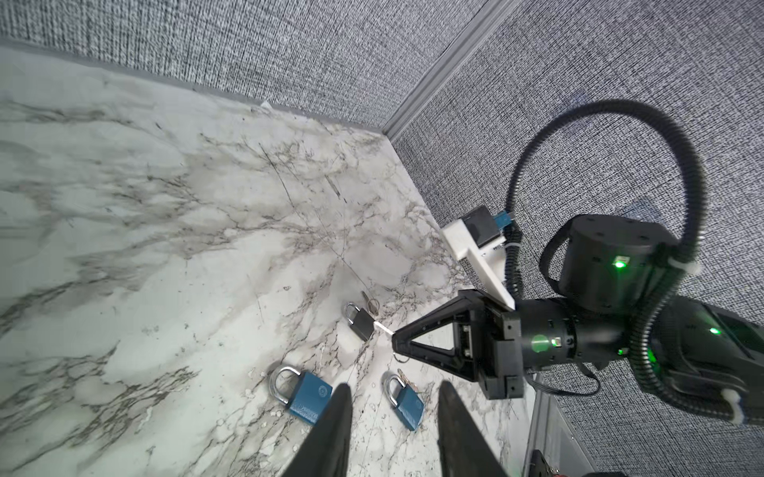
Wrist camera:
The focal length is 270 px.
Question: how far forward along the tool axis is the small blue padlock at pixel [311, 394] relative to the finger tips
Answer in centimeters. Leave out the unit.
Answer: 11.2

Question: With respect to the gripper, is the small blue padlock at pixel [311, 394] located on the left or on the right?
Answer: left

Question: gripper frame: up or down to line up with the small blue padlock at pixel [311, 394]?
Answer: down

